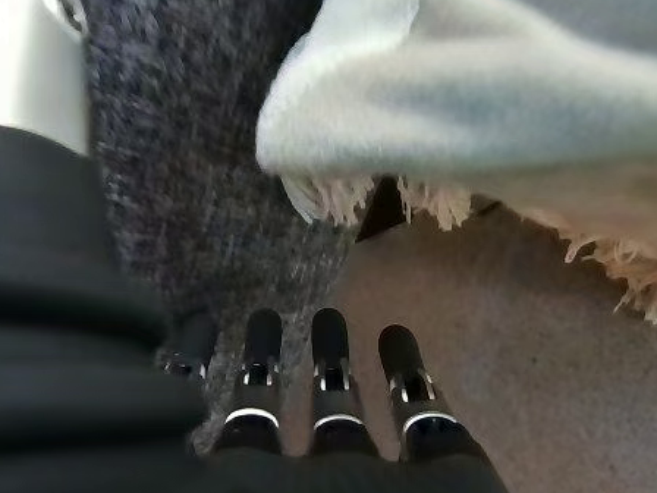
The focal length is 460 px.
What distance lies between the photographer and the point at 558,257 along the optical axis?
1.459ft

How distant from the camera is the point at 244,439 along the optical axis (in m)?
0.117

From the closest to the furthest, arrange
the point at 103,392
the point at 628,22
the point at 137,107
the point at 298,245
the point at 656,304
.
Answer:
the point at 103,392 < the point at 628,22 < the point at 137,107 < the point at 298,245 < the point at 656,304

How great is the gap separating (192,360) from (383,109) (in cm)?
10.1

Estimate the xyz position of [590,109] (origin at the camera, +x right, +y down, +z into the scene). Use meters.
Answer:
(0.045, -0.024, 0.084)

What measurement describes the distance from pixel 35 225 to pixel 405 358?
0.436 feet

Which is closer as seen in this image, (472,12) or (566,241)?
(472,12)

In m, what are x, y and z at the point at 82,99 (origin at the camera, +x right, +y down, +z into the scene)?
(-0.035, -0.021, 0.061)

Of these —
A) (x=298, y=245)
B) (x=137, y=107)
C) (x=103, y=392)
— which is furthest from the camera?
(x=298, y=245)

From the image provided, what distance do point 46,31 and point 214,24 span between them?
0.065 m

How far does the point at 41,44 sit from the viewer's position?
5.7 centimetres

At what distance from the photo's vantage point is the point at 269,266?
0.198 meters

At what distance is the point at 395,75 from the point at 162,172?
0.251 ft

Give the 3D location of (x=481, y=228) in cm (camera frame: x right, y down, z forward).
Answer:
(15.2, -2.0, 48.1)

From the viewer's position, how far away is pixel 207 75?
0.124m

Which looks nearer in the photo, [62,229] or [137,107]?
[62,229]

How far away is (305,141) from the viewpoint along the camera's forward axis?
0.290ft

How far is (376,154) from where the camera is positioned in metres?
0.090

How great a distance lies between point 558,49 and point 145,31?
0.092m

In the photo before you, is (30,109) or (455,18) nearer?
(30,109)

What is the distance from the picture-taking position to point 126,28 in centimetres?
10.8

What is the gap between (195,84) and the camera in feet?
0.406

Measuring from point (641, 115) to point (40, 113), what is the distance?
3.55 inches
